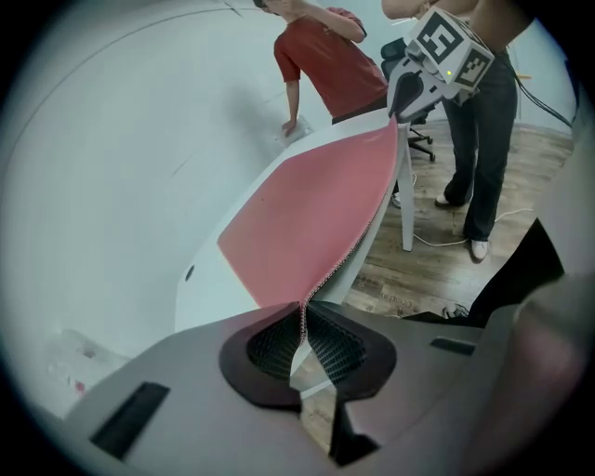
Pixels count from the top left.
- What's the range from the camera to the spot at (269, 168)?
A: 114 cm
B: 59 cm
C: 430 cm
D: 221 cm
- B
- Would you say the spot at (391, 168) sits under 30 cm away from the camera?
A: Yes
B: No
- A
- is the spot at (363, 156) more distant from the lens than the spot at (321, 246)
A: Yes
B: No
- A
- Tell me whether the spot at (240, 131) is closer to the camera than the spot at (313, 315).
A: Yes
B: No
- B
- Now find how far the spot at (240, 131) is from the spot at (269, 168).
A: 55 cm
B: 37 cm
- B
- Camera distance of the spot at (363, 189)?
A: 34 cm
B: 17 cm
C: 24 cm
- B
